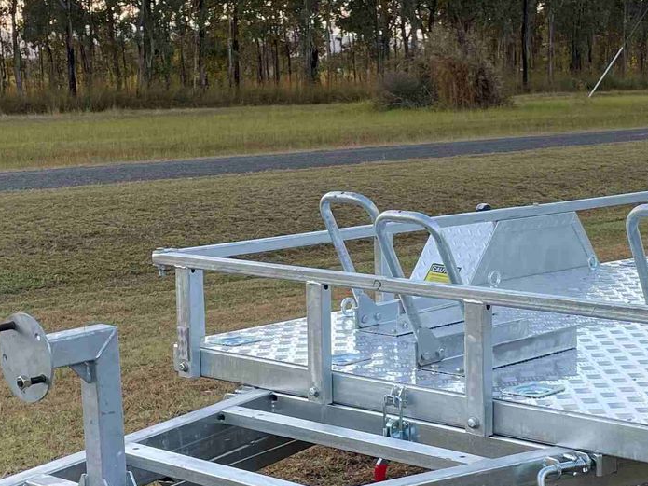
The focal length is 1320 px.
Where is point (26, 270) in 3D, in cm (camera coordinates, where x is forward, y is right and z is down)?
(1284, -284, 27)

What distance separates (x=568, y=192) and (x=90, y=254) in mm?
7723

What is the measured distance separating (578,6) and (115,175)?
59.8 meters

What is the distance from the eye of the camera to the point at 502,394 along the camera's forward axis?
3.90m

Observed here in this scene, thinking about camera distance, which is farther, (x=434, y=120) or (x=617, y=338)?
(x=434, y=120)

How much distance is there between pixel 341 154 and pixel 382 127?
922cm

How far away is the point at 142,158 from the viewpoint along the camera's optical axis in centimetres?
2424

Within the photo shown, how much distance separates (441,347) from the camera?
14.5 ft

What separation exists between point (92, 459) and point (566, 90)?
216 feet

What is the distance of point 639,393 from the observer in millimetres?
3952

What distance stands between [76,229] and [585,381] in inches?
434

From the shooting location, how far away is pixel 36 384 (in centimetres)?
345

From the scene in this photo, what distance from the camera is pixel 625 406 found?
12.5 feet

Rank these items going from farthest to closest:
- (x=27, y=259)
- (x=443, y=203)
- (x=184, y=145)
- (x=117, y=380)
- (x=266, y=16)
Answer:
(x=266, y=16)
(x=184, y=145)
(x=443, y=203)
(x=27, y=259)
(x=117, y=380)

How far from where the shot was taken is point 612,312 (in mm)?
3291

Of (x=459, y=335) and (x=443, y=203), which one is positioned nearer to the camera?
(x=459, y=335)

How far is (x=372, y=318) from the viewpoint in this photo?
5011mm

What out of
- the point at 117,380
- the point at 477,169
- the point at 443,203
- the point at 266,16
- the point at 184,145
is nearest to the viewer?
the point at 117,380

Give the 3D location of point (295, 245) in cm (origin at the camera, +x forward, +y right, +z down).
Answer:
(480, -10, 1)

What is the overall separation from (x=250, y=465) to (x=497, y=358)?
3.07 feet

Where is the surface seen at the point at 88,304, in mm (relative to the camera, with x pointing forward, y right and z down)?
(11226, -1973, 518)

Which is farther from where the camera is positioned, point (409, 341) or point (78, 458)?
point (409, 341)

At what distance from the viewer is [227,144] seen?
27754 mm
